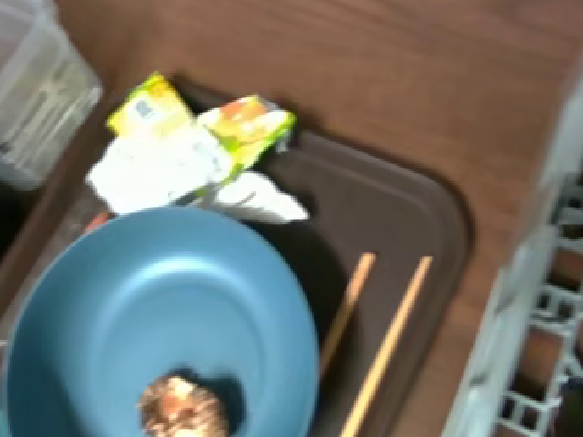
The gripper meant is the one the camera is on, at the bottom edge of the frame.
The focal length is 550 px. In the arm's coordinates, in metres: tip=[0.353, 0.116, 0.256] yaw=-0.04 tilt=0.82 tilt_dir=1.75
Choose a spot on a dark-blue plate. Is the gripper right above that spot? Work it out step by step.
Dark-blue plate: at (168, 297)
Where the gripper would land: (376, 436)
Gap right in the picture ≈ -0.141 m
Gap up in the picture ≈ 0.091 m
Picture right, in the arm's axes = (cos(yaw), sin(yaw)) = (cos(-0.04), sin(-0.04)) = (0.999, -0.040)
Picture up, in the arm's axes = (-sin(yaw), cos(yaw)) = (0.040, 0.999)
Move = gap right × picture right + gap up × picture up = -0.141 × (0.999, -0.040) + 0.091 × (0.040, 0.999) = (-0.137, 0.097) m
New position = tip + move = (0.353, 0.116) + (-0.137, 0.097) = (0.216, 0.213) m
Length of the move = √((-0.137)² + 0.097²) = 0.168 m
Lined up (within 0.02 m)? 0.168 ≥ 0.02, so no
